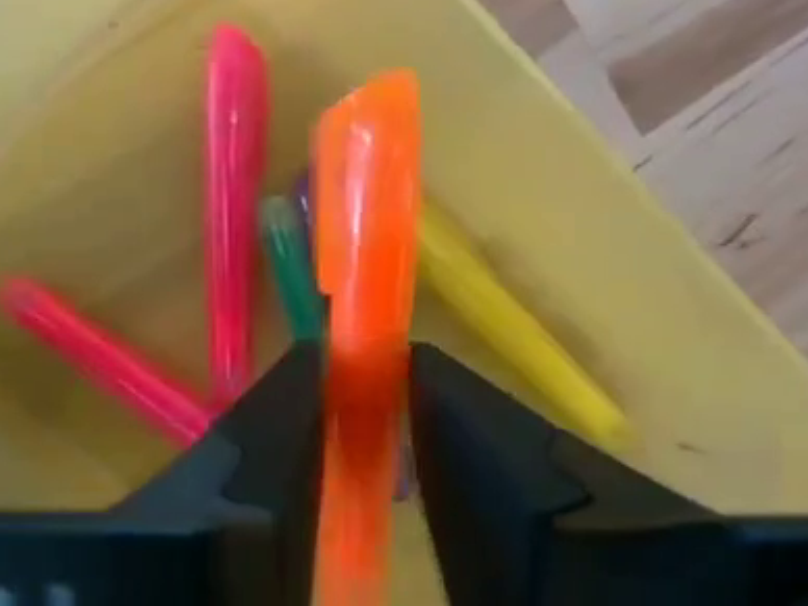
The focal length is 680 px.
### To tow the green marker near column 282, row 232 further from the centre of the photo, which side of it should the rope be tied to, right or left?
left

### A robot computes the horizontal offset from the yellow marker near column 455, row 267 to the green marker near column 282, row 232 in image pixels, with x increasing rightward. Is that offset negative or positive?
negative

